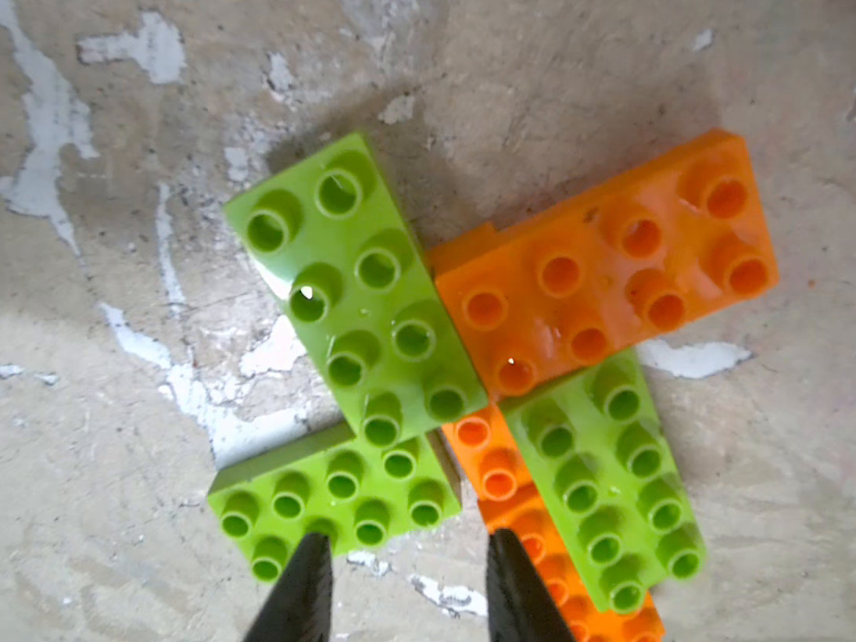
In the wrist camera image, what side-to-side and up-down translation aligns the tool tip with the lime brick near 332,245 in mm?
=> 16mm left / 43mm up.
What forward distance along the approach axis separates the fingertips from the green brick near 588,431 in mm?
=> 29mm.
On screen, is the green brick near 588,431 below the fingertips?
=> No.
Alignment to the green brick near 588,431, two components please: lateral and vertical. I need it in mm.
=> 41mm right / 2mm up.
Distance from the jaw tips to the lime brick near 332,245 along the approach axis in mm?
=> 35mm.
